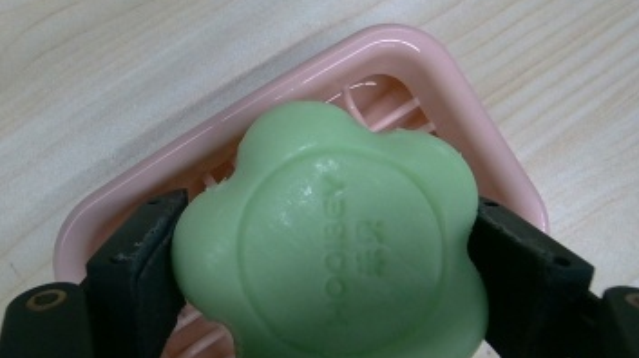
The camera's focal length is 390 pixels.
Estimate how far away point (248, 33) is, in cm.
13.5
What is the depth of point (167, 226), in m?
0.08
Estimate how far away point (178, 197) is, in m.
0.10
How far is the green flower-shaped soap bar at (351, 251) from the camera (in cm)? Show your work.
Physical size ≈ 5.5 cm
Edge pixels: (176, 267), (465, 242)
Size in the image = √((465 − 176)² + (267 − 242)²) = 290 px
Distance from the camera = focal length × physical size ÷ size in the image = 390 × 5.5 ÷ 290 = 7.4 cm
